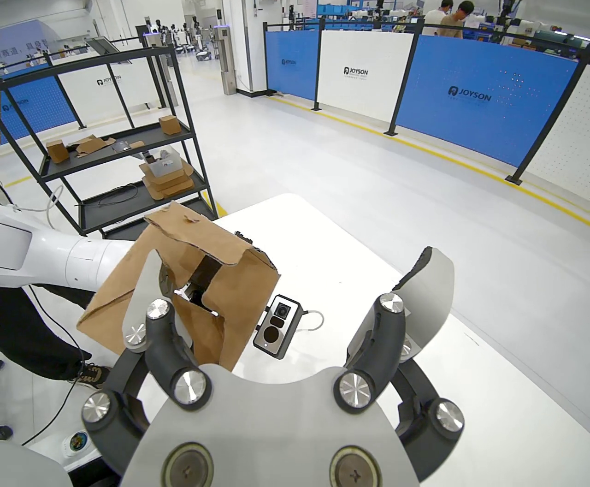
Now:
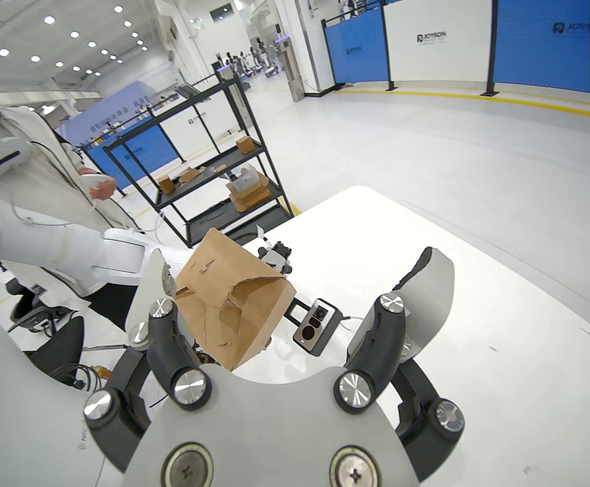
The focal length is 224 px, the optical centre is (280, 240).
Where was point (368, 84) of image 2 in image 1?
[297, 99]
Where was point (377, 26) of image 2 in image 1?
[313, 47]
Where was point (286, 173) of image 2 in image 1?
[212, 166]
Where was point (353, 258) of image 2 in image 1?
[290, 262]
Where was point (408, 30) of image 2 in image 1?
[338, 60]
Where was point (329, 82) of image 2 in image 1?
[262, 86]
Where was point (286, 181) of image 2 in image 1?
[211, 174]
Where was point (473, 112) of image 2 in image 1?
[381, 145]
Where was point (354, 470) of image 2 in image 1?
on the gripper
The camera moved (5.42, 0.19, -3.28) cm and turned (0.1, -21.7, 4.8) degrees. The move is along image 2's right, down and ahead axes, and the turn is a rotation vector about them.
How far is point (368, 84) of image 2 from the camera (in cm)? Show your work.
Match in image 1: (297, 99)
Lens distortion: too large to triangulate
Estimated depth ≈ 354.3 cm
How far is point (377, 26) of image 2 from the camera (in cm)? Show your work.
Match in image 1: (313, 47)
Lens distortion: too large to triangulate
Estimated depth ≈ 264.3 cm
